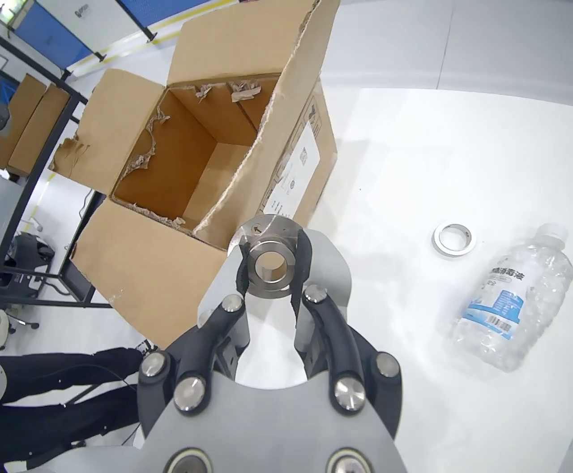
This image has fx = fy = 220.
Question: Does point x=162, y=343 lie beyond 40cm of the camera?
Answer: no

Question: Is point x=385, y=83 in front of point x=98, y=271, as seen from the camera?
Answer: no

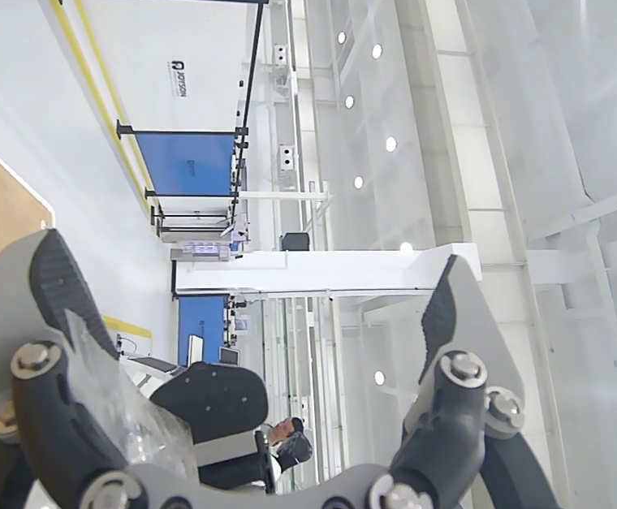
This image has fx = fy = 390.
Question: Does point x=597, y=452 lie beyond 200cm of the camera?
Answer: yes

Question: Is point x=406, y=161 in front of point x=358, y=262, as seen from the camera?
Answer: no

